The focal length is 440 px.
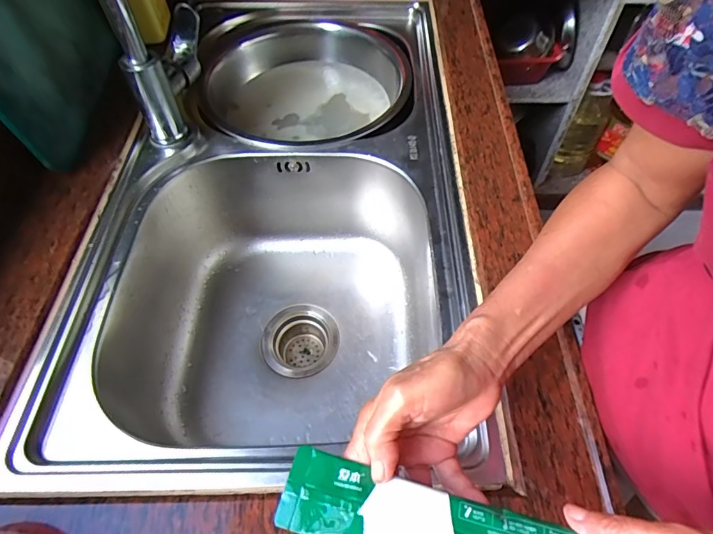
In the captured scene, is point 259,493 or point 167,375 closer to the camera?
point 259,493

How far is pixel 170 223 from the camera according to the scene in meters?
0.611

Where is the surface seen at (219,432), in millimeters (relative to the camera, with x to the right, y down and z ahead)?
(-171, 207, 573)

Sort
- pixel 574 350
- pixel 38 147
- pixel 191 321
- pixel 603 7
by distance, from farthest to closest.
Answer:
1. pixel 603 7
2. pixel 191 321
3. pixel 38 147
4. pixel 574 350

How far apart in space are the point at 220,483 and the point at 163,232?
364 mm

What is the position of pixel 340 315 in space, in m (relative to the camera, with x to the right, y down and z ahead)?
(-0.022, 0.072, 0.673)

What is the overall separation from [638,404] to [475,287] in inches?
6.89

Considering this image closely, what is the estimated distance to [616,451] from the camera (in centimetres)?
35.2

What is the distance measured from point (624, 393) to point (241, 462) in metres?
0.307

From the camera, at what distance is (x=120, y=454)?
38.8 centimetres

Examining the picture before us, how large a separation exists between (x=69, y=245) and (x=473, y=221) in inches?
17.00

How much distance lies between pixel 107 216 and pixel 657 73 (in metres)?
0.527

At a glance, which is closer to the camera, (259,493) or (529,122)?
(259,493)

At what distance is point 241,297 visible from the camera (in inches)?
27.10

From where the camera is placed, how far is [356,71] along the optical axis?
32.02 inches

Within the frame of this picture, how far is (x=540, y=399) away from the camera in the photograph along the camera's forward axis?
38.1 centimetres

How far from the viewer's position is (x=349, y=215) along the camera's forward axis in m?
0.695

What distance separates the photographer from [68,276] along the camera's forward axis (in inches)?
18.08

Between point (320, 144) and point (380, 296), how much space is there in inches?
9.66

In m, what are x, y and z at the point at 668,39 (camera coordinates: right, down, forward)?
(0.153, -0.112, 0.208)

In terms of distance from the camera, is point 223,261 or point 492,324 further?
point 223,261

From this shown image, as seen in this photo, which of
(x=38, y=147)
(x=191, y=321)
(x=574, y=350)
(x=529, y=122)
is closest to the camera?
(x=574, y=350)

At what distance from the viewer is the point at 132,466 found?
1.229ft
